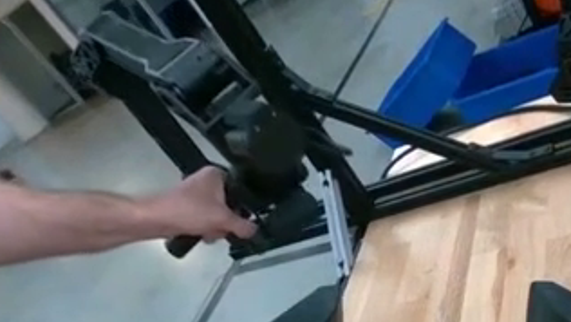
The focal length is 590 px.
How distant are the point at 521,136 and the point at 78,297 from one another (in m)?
3.60

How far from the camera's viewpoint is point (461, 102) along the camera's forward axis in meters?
2.51

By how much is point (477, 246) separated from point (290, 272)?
195.7cm

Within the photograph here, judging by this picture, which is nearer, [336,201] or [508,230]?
[508,230]

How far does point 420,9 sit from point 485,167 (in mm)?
3956

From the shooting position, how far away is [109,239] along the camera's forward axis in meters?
0.60

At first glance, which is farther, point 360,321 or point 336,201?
point 336,201

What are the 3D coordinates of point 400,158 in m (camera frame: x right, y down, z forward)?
(0.195, -0.004, 0.972)

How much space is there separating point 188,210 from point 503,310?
341 millimetres

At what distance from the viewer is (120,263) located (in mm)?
3939

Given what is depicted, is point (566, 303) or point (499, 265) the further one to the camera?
point (499, 265)

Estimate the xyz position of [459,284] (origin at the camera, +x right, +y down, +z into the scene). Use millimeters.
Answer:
(203, 144, 652)

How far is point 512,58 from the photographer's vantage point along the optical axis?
8.520 ft

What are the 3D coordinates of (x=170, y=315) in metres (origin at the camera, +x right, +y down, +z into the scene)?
(-0.546, 0.757, 2.913)

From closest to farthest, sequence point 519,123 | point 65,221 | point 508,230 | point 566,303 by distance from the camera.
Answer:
point 566,303 < point 65,221 < point 508,230 < point 519,123

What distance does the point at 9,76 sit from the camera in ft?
19.70

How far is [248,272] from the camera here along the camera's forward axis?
282.2cm

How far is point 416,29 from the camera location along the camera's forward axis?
4170 millimetres

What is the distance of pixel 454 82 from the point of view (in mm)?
2609

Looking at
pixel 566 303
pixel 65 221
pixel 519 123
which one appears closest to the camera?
pixel 566 303

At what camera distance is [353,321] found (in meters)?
0.72

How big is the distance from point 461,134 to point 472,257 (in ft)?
0.98
